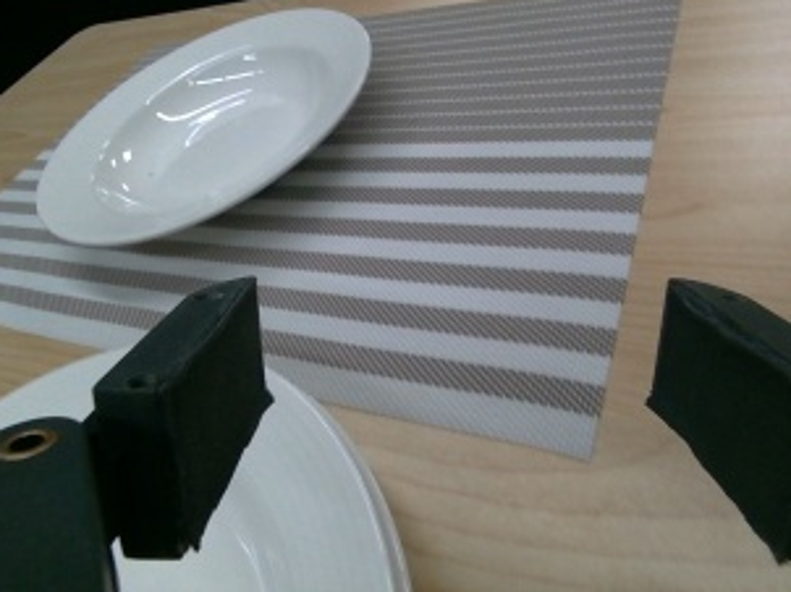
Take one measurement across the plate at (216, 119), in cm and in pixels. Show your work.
Actual size ≈ 20.3 cm
Edges: (37, 210), (368, 45)
Size in the image = √((368 - 37)² + (210 - 45)²) = 370 px
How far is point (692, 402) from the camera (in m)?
0.09
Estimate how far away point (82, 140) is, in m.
0.36
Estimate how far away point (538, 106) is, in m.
0.29
